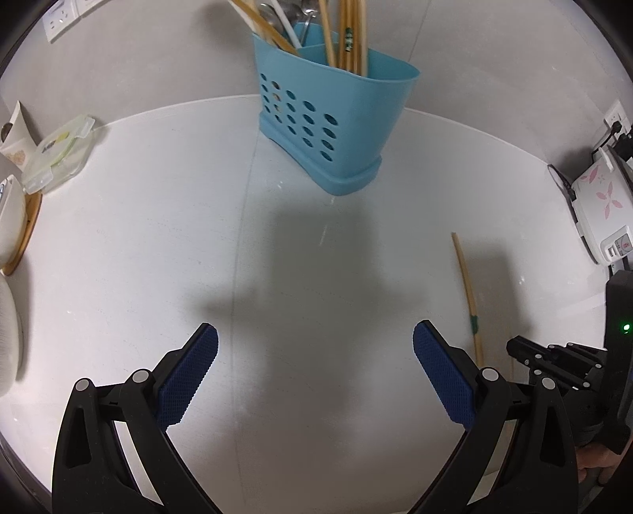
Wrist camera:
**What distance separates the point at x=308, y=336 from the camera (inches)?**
7.7 inches

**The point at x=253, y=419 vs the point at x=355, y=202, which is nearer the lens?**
the point at x=253, y=419

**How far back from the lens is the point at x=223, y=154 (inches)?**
10.1 inches

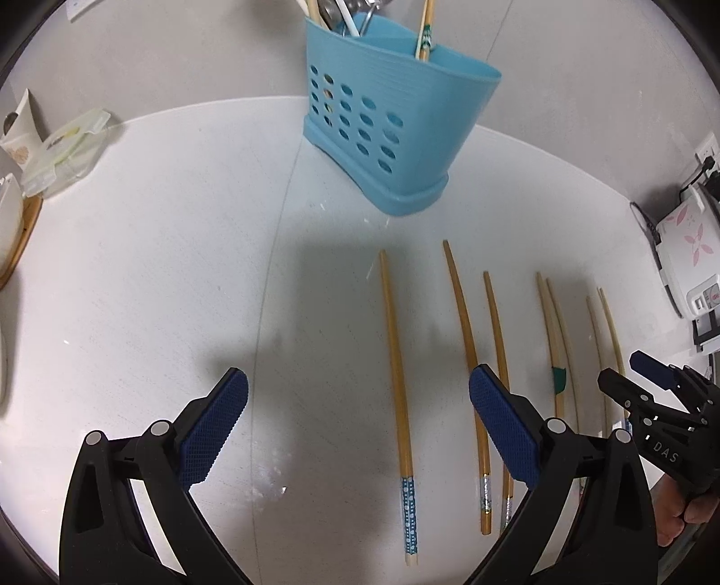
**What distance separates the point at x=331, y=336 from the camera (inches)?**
7.3 inches

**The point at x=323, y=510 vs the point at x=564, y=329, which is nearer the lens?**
the point at x=323, y=510

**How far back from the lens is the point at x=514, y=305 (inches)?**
8.3 inches

